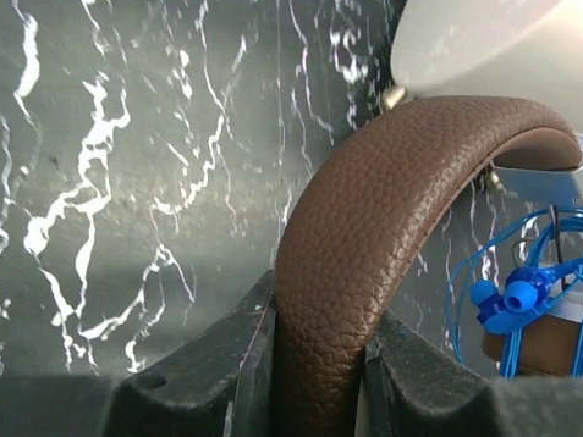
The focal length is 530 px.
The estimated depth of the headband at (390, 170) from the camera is one hundred five millimetres.
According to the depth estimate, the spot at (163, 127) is three hundred forty-eight millimetres from the camera.
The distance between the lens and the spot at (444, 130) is one hundred ten millimetres.
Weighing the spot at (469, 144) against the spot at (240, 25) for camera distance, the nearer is the spot at (469, 144).
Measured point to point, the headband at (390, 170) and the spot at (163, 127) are two hundred sixty-eight millimetres apart.
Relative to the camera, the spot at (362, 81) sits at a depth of four hundred twenty-two millimetres.
